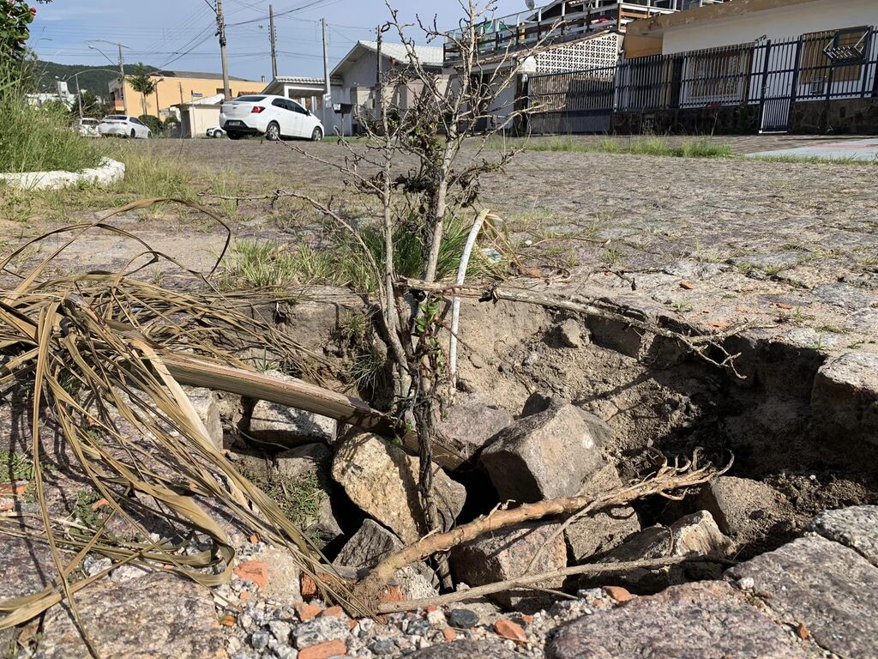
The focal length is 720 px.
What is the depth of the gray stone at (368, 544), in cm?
220.3
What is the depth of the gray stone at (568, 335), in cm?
309.8
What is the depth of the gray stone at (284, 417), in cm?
264.8
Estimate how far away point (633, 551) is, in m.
2.02
